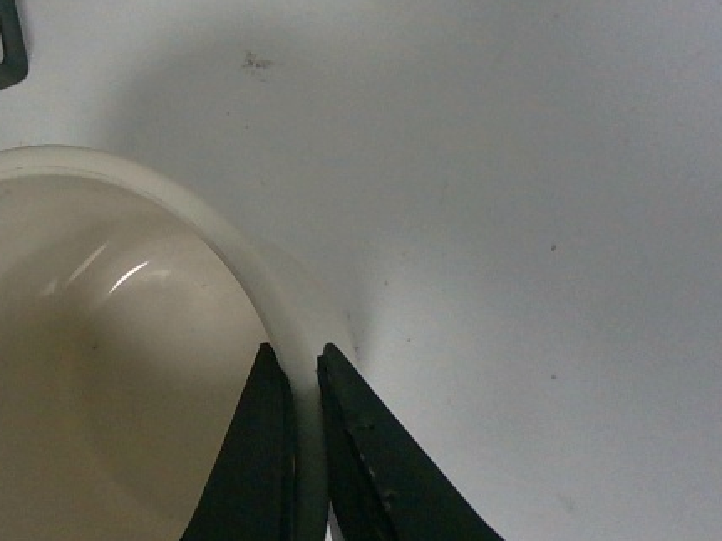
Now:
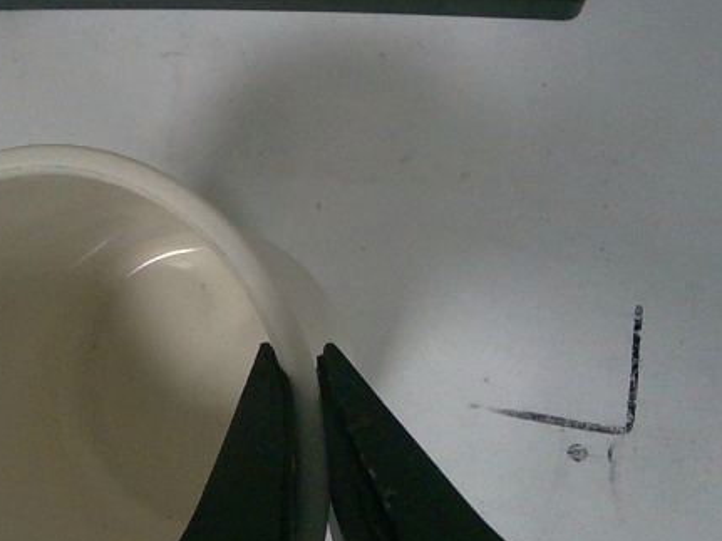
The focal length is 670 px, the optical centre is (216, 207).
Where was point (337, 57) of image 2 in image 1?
out of view
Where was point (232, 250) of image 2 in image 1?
moved
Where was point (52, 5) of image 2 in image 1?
out of view
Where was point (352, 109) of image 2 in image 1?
out of view
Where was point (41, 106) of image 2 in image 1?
out of view
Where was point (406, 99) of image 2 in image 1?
out of view
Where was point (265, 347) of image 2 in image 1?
on the gripper
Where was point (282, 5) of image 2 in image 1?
out of view
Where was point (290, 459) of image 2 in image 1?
on the gripper
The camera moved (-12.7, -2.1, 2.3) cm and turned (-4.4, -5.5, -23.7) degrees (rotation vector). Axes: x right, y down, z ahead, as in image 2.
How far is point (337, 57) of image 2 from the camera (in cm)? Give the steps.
In image 1: out of view, so can't triangulate
Depth by eye ≈ 22.3 cm
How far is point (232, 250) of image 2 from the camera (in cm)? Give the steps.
In image 1: it moved, so can't triangulate
Depth by eye ≈ 9.3 cm
